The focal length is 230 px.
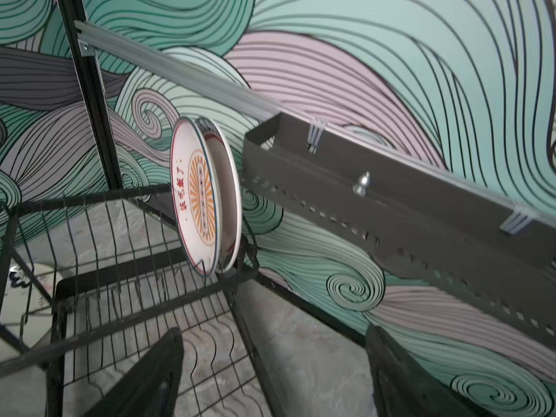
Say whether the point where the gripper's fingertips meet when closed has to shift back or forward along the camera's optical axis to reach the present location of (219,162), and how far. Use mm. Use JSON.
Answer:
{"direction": "forward", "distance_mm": 159}

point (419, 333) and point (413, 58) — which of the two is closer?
point (413, 58)

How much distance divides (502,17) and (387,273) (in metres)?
0.382

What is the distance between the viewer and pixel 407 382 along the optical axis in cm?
6.9

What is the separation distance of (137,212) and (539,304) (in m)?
0.778

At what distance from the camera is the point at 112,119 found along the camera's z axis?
598 mm

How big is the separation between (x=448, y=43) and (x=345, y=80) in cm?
11.8

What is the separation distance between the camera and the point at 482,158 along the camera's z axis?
31.2 centimetres

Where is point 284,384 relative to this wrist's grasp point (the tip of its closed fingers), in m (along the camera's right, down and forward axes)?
(0.015, 0.260, 0.348)

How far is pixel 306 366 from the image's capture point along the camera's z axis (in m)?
0.474

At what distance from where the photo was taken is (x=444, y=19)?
26.3 centimetres

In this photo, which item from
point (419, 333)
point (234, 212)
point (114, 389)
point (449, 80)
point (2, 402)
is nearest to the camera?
point (114, 389)

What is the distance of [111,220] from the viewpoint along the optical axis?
58.5cm

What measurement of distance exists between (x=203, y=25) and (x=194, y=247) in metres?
0.341

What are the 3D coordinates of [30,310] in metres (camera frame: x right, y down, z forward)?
(-0.458, 0.176, 0.426)

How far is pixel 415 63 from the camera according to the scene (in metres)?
0.293

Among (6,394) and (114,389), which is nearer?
(114,389)

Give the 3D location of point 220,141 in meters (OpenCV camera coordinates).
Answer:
(-0.063, -0.068, 0.253)

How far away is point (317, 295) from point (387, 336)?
53.0 cm

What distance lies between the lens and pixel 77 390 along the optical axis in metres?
0.365

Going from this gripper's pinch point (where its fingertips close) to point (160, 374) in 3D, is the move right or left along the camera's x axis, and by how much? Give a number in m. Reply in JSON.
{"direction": "left", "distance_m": 0.035}

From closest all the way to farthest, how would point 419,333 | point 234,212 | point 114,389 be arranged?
point 114,389, point 234,212, point 419,333

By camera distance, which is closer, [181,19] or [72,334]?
[181,19]

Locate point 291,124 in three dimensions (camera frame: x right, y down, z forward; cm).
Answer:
(2.1, -12.1, 36.0)

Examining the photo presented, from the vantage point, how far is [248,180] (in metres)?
0.297

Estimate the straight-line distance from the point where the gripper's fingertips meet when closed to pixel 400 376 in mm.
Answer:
46

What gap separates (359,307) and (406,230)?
0.369m
